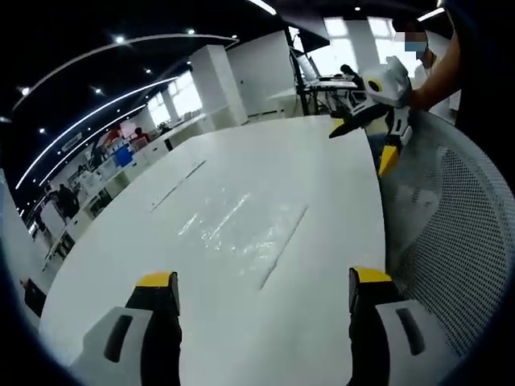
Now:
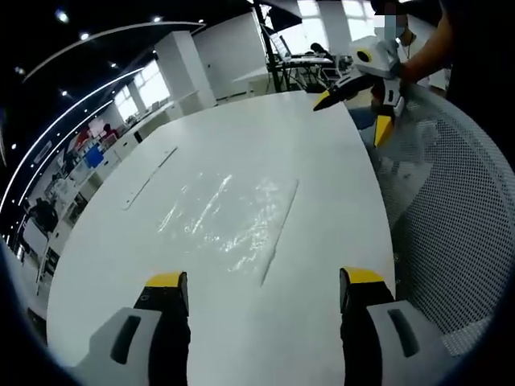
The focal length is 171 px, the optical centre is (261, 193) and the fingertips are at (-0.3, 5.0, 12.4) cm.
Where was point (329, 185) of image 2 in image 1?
[335, 209]
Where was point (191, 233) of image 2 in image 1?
[207, 240]
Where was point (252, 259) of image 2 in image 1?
[255, 268]
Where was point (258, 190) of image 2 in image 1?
[272, 208]
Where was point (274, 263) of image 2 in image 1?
[275, 273]
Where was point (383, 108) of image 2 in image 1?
[390, 138]
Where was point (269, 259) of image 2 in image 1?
[270, 269]
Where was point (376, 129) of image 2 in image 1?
[381, 159]
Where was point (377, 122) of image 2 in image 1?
[383, 152]
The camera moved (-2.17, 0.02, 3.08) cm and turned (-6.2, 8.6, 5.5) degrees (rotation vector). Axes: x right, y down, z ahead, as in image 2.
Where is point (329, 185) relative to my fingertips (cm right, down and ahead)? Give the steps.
Match in image 1: (335, 209)
Lens distortion: too large to triangulate
Depth by eye ≈ 25.4 cm
Right of the camera ≈ 10.7 cm
Down from the camera ≈ -1.3 cm
Offset = (right, down, depth) - fingertips = (10.7, -1.3, 25.4) - (-0.3, 5.0, 12.4) = (11.0, -6.3, 13.0) cm
Between the fingers? no
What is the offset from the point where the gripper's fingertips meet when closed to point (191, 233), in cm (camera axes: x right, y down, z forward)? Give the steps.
Match in image 1: (207, 240)
Lens distortion: small
Corrected for the turn = (207, 240) rotated by (6.2, -8.6, -5.5) degrees = (183, 229)
Disparity in x = 183 - 191 = -8 px, too small to triangulate
Depth by eye ≈ 25.8 cm
Right of the camera ≈ -11.6 cm
Down from the camera ≈ 6.6 cm
Offset = (right, down, depth) - fingertips = (-11.6, 6.6, 25.8) - (-0.3, 5.0, 12.4) = (-11.3, 1.6, 13.4) cm
Between the fingers? no
